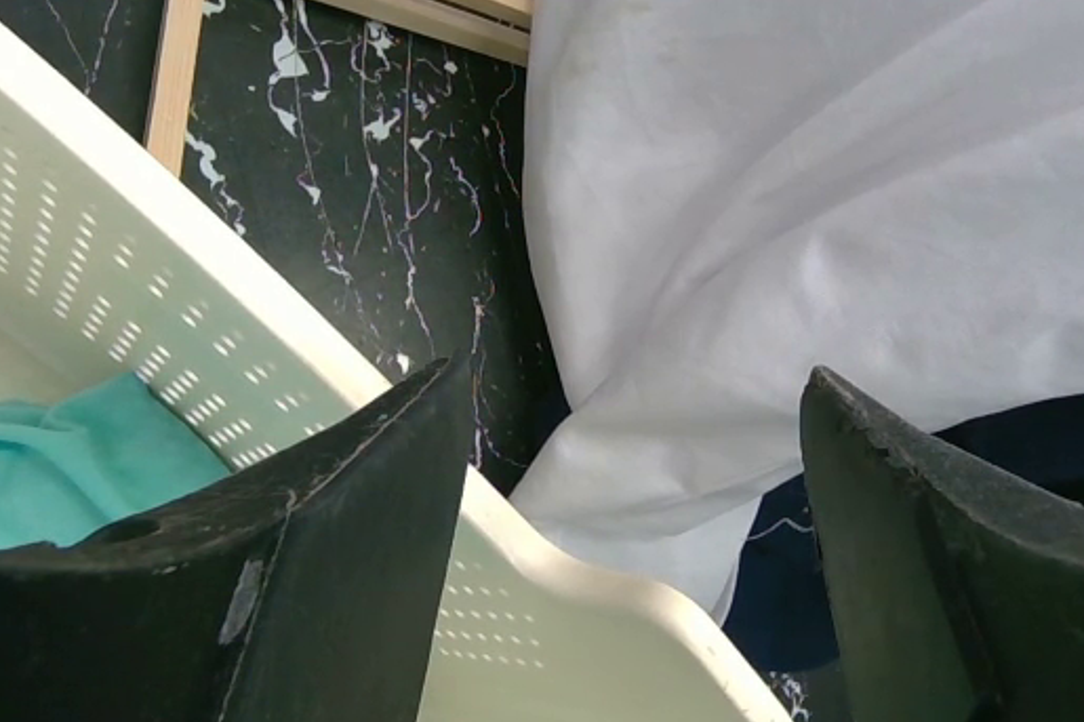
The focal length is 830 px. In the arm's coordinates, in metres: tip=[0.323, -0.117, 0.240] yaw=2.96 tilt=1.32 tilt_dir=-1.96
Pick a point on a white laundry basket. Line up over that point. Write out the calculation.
White laundry basket: pixel (569, 670)
Spot straight below the gripper: (276, 491)
Offset right in the image ≈ 0.045 m
Offset up in the image ≈ -0.055 m
Image right, in the arm's axes = (cos(yaw), sin(yaw)) = (cos(2.96), sin(2.96)) = (-0.984, 0.181)
Image up, in the arm's axes = (-sin(yaw), cos(yaw)) = (-0.181, -0.984)
Move = offset right * image right + offset up * image up = 0.045 * (-0.984, 0.181) + (-0.055) * (-0.181, -0.984) = (-0.034, 0.062) m
Target = tip + move = (0.323, -0.117) + (-0.034, 0.062) = (0.289, -0.055) m
Distance to move = sqrt((-0.034)^2 + 0.062^2) = 0.071 m
Already lined up (within 0.02 m)? 0.071 >= 0.02, so no
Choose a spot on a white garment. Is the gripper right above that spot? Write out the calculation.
White garment: pixel (931, 70)
Spot straight below the gripper: (276, 491)
Offset right in the image ≈ 0.130 m
Offset up in the image ≈ 0.129 m
Image right, in the arm's axes = (cos(yaw), sin(yaw)) = (cos(2.96), sin(2.96)) = (-0.984, 0.181)
Image up, in the arm's axes = (-sin(yaw), cos(yaw)) = (-0.181, -0.984)
Move = offset right * image right + offset up * image up = 0.130 * (-0.984, 0.181) + 0.129 * (-0.181, -0.984) = (-0.151, -0.103) m
Target = tip + move = (0.323, -0.117) + (-0.151, -0.103) = (0.172, -0.220) m
Distance to move = sqrt((-0.151)^2 + (-0.103)^2) = 0.183 m
Lined up (within 0.02 m)? 0.183 >= 0.02, so no
